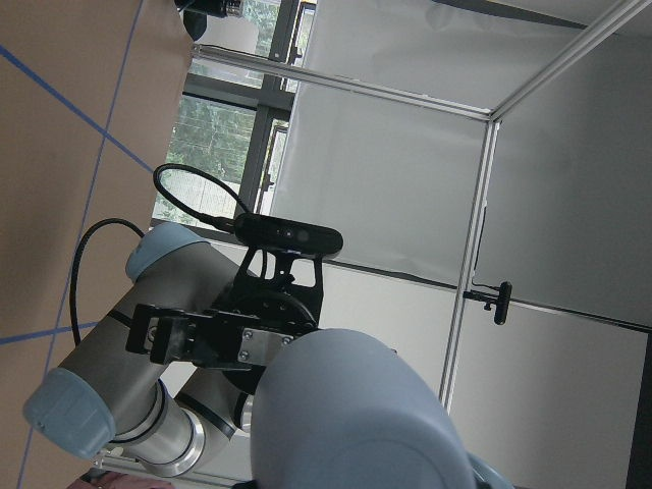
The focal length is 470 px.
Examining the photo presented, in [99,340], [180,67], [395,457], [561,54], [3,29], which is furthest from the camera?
[180,67]

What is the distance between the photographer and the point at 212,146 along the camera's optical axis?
297.1cm

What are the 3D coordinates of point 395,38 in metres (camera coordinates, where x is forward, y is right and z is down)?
(2.896, 0.423, -1.279)

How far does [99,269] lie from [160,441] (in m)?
0.66

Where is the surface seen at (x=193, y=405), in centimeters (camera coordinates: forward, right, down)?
(56.3, -15.8, 18.9)

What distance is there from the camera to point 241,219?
1.311 ft

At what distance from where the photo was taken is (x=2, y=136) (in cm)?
64.2

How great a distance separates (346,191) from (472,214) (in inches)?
56.34

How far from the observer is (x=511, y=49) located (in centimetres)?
293.0

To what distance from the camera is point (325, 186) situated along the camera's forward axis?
9.057ft

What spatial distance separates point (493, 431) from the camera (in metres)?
2.64

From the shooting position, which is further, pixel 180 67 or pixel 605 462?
pixel 605 462

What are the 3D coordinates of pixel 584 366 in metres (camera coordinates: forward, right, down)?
(2.687, 1.464, 0.676)

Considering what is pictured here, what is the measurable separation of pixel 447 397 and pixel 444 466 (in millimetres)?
1297

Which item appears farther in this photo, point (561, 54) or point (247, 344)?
point (561, 54)

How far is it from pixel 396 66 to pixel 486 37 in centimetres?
59.7

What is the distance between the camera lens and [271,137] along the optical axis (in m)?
2.96

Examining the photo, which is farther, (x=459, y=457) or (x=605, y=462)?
(x=605, y=462)

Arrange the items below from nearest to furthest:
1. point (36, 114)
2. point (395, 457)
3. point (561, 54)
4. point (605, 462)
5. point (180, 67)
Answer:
point (395, 457) → point (36, 114) → point (561, 54) → point (180, 67) → point (605, 462)

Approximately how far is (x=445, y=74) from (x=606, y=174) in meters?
1.13

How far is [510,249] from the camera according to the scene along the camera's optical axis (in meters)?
2.78

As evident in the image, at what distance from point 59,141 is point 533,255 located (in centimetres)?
259.8

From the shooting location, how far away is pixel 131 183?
44.88 inches
